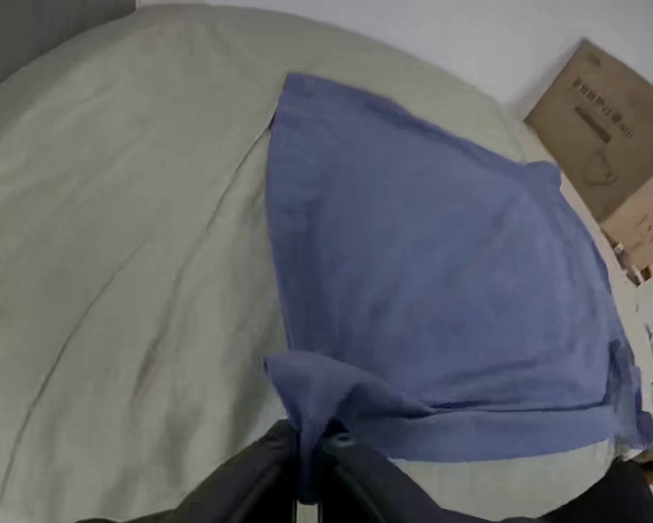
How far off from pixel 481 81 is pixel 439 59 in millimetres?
191

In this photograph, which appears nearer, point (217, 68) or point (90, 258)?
point (90, 258)

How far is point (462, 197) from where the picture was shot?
1.109 feet

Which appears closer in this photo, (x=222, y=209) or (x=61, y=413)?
(x=61, y=413)

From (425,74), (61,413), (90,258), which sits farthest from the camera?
(425,74)

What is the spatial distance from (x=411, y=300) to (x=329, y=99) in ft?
0.974

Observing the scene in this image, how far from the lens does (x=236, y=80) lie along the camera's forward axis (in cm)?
35.1

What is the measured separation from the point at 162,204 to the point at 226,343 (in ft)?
0.389

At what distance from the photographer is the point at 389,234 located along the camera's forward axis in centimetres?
25.8

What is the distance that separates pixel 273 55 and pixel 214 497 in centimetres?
58.1

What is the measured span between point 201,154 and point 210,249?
0.107 metres

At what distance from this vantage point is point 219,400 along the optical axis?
0.144 metres

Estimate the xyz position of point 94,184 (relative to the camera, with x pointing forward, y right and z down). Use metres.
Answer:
(0.193, -0.187, -0.070)

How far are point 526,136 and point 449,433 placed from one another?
1.001 meters

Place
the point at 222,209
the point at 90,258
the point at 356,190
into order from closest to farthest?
the point at 90,258, the point at 222,209, the point at 356,190

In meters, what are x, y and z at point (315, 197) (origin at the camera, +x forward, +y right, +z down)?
(0.252, -0.009, -0.055)

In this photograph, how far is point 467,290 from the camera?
0.841 ft

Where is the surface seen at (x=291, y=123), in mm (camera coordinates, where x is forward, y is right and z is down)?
(313, -37, -155)

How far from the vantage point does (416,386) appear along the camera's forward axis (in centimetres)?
18.6

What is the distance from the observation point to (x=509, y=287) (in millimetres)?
283

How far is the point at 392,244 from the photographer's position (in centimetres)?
25.3

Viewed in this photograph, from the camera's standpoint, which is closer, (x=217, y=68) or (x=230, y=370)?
(x=230, y=370)

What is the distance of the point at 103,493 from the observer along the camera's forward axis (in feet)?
0.300
